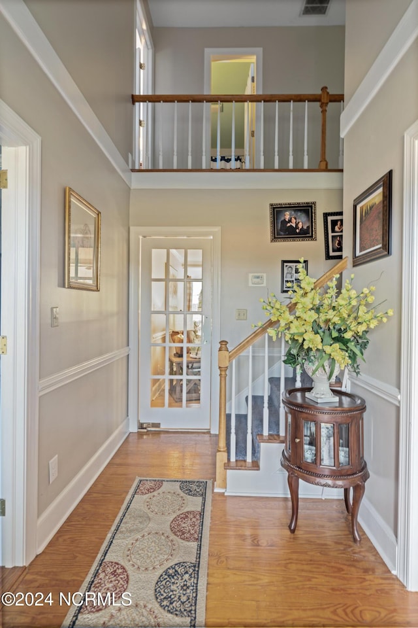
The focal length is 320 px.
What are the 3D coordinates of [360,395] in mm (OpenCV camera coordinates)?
(955, 511, 2023)

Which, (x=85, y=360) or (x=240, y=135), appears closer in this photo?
(x=85, y=360)

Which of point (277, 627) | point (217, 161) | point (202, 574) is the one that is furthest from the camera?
point (217, 161)

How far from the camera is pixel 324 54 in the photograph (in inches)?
156

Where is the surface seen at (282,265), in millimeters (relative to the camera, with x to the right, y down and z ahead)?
(756, -501, 3312)

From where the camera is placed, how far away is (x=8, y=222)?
1.52m

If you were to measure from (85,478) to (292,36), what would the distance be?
5210mm

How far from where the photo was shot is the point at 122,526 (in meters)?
1.86

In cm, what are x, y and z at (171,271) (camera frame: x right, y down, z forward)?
(-40, -45, 340)

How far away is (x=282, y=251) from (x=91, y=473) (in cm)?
260

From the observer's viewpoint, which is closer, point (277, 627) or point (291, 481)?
point (277, 627)

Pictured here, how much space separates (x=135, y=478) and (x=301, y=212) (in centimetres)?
284

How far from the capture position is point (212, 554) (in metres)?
1.66

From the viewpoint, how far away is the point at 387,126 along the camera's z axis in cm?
171

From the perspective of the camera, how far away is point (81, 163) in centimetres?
213

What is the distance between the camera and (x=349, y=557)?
65.1 inches

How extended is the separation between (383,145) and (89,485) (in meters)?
2.83

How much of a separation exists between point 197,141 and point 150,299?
86.0 inches

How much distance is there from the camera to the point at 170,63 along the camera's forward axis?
13.2 ft

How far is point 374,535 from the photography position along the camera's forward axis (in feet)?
5.74

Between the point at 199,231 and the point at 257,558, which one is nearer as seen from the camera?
the point at 257,558

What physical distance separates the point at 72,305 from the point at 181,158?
2844mm

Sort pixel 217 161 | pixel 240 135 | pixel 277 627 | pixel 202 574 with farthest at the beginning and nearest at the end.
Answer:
pixel 240 135 > pixel 217 161 > pixel 202 574 > pixel 277 627
